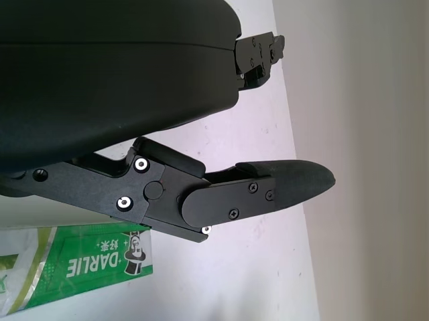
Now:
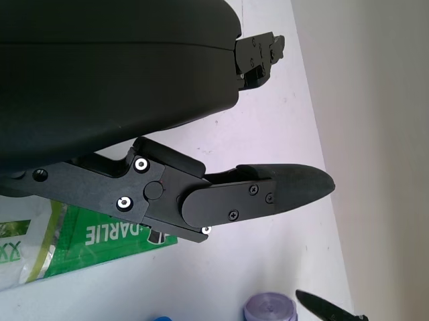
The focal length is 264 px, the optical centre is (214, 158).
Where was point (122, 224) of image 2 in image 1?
[102, 256]
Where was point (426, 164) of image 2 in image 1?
[392, 199]
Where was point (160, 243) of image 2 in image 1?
[136, 273]
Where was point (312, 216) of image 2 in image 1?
[286, 243]
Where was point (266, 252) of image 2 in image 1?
[238, 279]
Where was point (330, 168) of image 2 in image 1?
hidden
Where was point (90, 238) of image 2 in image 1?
[71, 270]
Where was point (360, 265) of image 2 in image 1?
[331, 292]
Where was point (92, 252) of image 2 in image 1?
[71, 284]
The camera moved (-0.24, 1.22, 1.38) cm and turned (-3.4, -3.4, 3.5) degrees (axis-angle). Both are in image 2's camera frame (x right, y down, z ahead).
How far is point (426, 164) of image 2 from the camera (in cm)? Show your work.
Same point in image 1: (392, 199)
Lens distortion: small
Without the rotation = (392, 199) rotated by (3.4, 3.4, -3.5) degrees = (416, 173)
Parallax in x = 416 − 426 = -10 px
Pixels from centre = 416 − 214 = 202 px
Depth = (focal length × move right − pixels from centre × move ahead) / parallax = (264 × (-0.24) − 202 × 1.38) / (-10) = (-63.36 − 278.76) / (-10) = -342.12 / (-10) = 34.2 cm
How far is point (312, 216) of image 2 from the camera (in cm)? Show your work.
Same point in image 1: (286, 243)
Lens distortion: small
Without the rotation = (286, 243) rotated by (3.4, 3.4, -3.5) degrees = (306, 222)
Parallax in x = 306 − 312 = -6 px, too small to triangulate
Estimated depth ≈ 32.2 cm
